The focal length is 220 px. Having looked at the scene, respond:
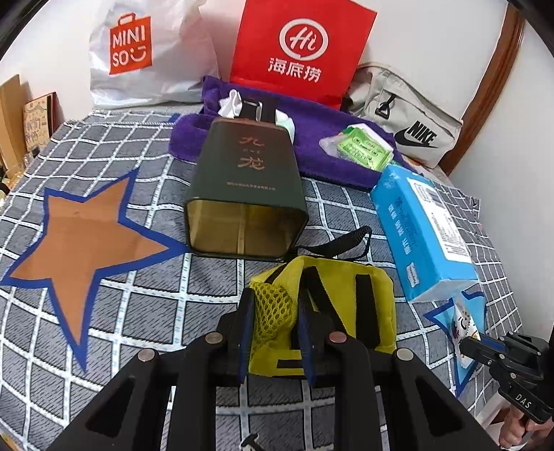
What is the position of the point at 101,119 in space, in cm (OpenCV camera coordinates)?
(-28.5, -18.0, 25.0)

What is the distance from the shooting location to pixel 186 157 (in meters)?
0.23

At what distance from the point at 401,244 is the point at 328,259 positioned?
0.401ft

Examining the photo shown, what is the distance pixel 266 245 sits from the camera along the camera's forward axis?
0.544ft

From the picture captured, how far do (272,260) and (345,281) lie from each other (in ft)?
0.21

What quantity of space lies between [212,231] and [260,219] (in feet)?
0.12

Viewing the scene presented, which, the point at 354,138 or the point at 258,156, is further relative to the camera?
the point at 354,138

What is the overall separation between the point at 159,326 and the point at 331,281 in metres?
0.12

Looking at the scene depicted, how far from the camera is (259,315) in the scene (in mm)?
105

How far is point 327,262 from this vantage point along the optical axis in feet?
0.46

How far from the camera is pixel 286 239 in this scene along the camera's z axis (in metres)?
0.16

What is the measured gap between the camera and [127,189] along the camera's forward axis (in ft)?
0.61

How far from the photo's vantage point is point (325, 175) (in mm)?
262

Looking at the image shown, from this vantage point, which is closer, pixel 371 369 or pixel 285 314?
pixel 371 369

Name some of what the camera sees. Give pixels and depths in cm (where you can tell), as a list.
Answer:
- yellow pouch (336, 299): 13.5 cm
- beige Nike bag (405, 120): 39.0 cm
- dark green tin (245, 182): 14.0 cm
- green packet (365, 150): 29.2 cm
- purple towel (314, 131): 36.2 cm
- white Miniso bag (140, 48)

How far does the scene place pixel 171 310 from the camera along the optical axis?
0.13 metres

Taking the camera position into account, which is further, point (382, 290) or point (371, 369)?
point (382, 290)

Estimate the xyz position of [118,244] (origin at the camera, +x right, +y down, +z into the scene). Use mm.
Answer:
(-129, 14, 149)
